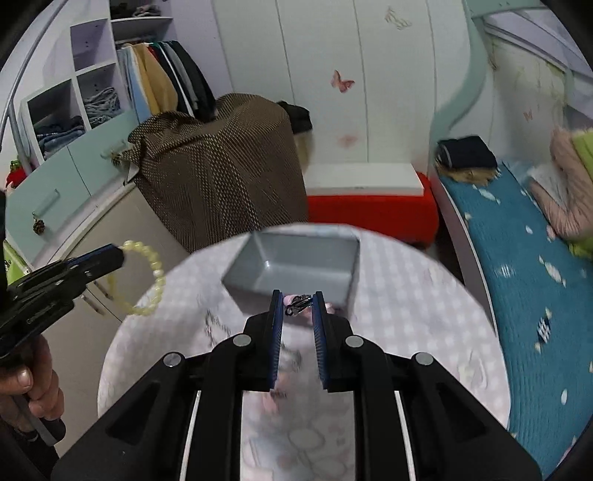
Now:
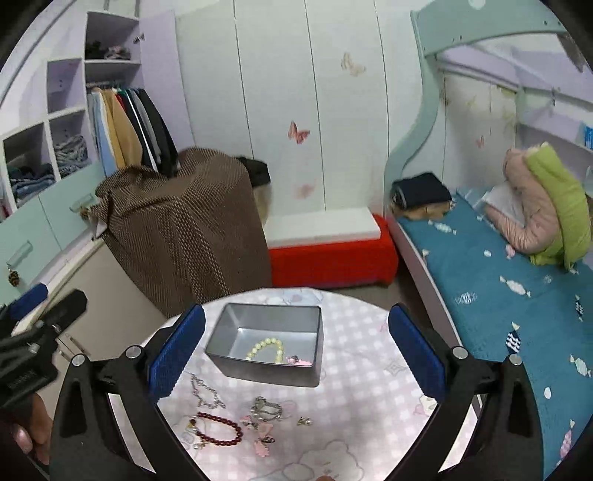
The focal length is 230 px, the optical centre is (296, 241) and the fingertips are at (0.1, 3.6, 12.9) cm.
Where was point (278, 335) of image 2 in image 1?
[308, 271]
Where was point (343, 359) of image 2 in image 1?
[379, 306]
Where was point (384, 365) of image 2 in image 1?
[424, 319]
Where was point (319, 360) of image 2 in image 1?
[352, 304]
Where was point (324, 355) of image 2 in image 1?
[358, 298]
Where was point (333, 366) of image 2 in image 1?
[367, 313]
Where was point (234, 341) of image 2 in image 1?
[259, 276]
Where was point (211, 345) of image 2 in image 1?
[231, 274]
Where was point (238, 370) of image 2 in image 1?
[259, 308]
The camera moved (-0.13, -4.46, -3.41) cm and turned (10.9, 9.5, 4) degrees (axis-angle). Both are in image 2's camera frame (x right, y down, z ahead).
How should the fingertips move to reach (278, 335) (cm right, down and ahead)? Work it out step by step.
Same point in image 1: (308, 271)
Lens distortion: too large to triangulate
Estimated depth ≈ 33.7 cm
Right of the camera ≈ -2.7 cm
Down from the camera ≈ 14.7 cm
From the fingertips = (right, down, depth) - fingertips = (-2.7, 14.7, 33.7) - (0.1, 3.6, 12.9) = (-2.8, 11.1, 20.8) cm
Between the fingers? no
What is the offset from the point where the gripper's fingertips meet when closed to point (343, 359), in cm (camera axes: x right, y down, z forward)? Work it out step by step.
Same point in image 1: (379, 306)
Lens distortion: too large to triangulate
Estimated depth ≈ 28.8 cm
Right of the camera ≈ 6.7 cm
Down from the camera ≈ 16.7 cm
From the fingertips = (right, down, depth) - fingertips = (6.7, 16.7, 28.8) - (0.1, 3.6, 12.9) = (6.6, 13.1, 15.9) cm
Between the fingers? no
